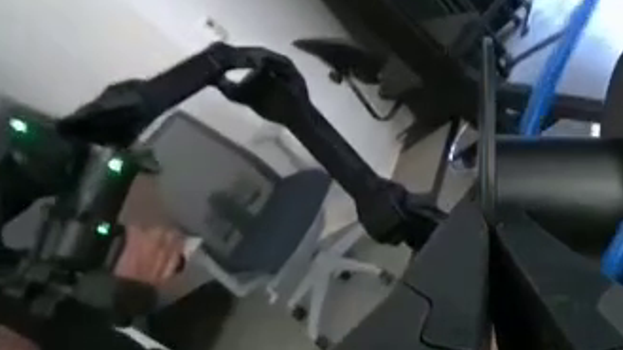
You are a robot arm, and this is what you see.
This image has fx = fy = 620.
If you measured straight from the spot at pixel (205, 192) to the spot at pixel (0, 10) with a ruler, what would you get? 1.23 meters
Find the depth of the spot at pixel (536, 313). 0.07 meters
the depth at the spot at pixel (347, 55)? 2.08 meters
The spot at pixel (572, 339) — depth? 0.06 meters
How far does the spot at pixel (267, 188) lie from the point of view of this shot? 2.94 meters
